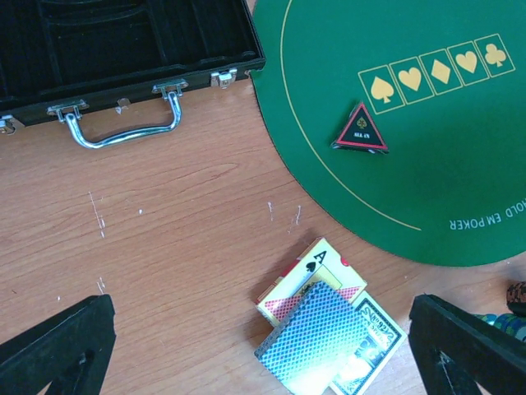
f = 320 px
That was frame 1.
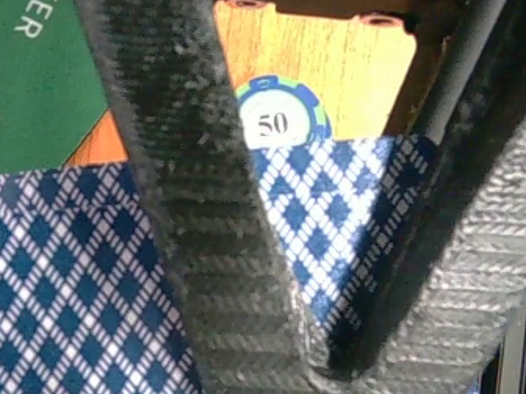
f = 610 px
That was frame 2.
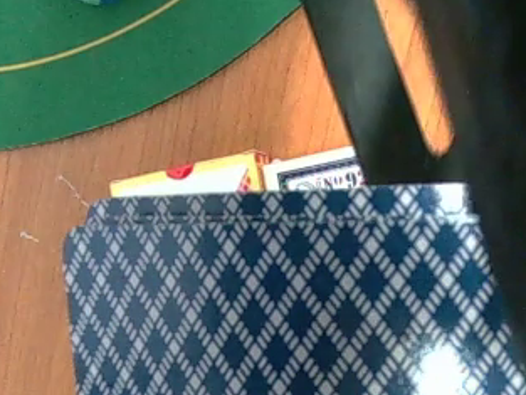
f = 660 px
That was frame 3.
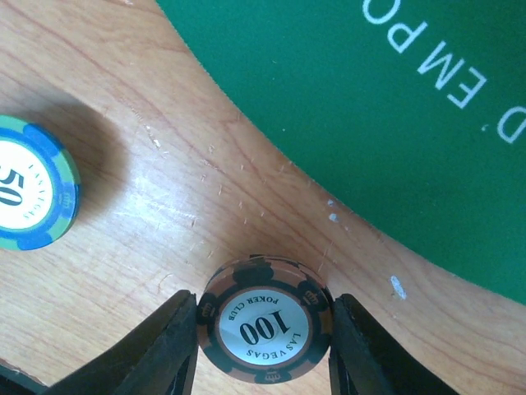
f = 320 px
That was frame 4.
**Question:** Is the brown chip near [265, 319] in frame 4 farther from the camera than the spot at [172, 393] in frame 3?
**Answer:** Yes

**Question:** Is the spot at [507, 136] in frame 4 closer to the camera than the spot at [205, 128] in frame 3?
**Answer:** Yes

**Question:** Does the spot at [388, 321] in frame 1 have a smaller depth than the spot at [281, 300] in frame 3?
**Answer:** No

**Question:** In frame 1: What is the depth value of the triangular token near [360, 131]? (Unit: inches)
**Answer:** 14.0 inches

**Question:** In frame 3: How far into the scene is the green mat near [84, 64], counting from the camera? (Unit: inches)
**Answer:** 12.4 inches

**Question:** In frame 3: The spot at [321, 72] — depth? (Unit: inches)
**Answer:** 11.1 inches

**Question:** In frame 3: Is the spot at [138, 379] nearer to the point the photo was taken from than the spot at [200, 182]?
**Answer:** Yes

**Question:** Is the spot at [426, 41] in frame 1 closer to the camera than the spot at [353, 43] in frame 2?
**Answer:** No

